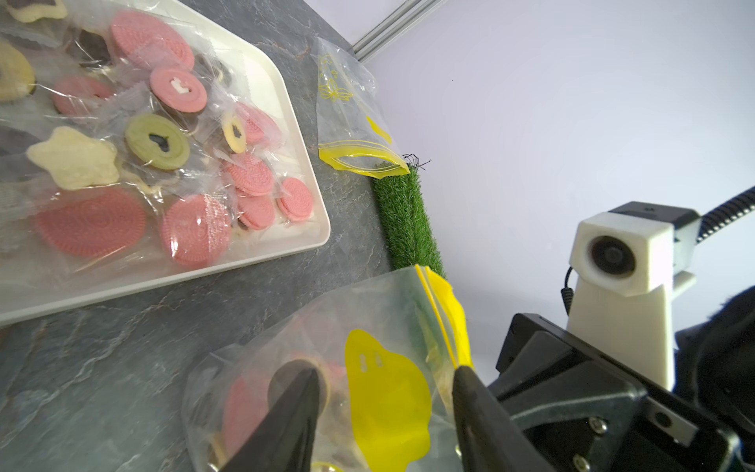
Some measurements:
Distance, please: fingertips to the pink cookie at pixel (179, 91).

About 210 millimetres from the pink cookie at pixel (179, 91).

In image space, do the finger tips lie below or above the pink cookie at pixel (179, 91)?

The finger tips appear below the pink cookie at pixel (179, 91) in the picture.

